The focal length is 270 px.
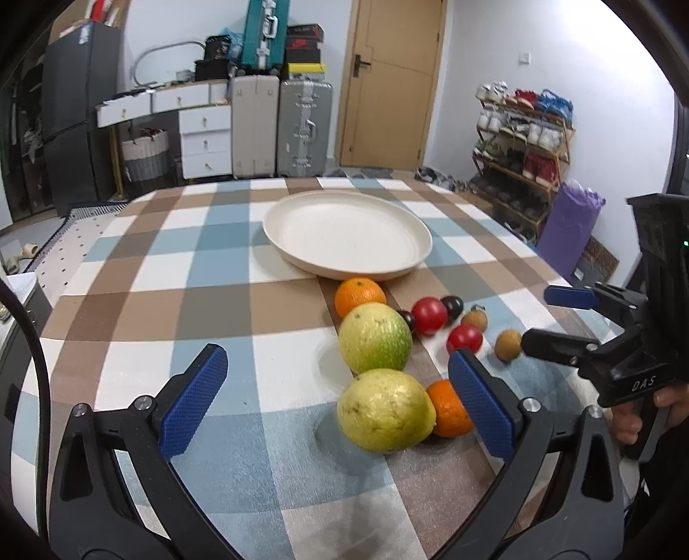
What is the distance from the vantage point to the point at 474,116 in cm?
171.7

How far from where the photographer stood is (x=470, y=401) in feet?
0.249

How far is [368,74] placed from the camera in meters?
1.811

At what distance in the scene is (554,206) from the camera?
103.7 cm

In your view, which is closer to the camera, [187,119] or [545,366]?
[545,366]

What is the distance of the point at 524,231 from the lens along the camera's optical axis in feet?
4.373

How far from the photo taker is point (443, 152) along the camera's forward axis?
86.74 inches

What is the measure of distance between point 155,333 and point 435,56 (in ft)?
9.289

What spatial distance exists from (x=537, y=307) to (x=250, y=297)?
32.6 centimetres

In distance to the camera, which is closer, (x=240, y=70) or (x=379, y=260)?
(x=379, y=260)

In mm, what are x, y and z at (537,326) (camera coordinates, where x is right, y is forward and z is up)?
(224, 229, -63)

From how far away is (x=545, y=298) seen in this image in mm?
197

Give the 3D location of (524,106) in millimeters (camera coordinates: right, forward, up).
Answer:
(1100, 1036, 958)

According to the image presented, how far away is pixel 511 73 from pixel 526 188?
36.22 inches

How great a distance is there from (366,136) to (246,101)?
119.9 cm

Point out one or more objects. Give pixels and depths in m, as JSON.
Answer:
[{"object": "yellow guava", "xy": [384, 412], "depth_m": 0.111}, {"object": "checked cloth", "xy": [215, 310], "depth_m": 0.208}, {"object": "cream plate", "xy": [347, 235], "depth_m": 0.328}, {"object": "green guava", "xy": [375, 338], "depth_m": 0.151}, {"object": "shoe rack", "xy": [525, 147], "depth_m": 1.206}]

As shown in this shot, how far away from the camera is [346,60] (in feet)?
5.543

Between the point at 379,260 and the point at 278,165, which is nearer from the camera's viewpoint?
the point at 379,260
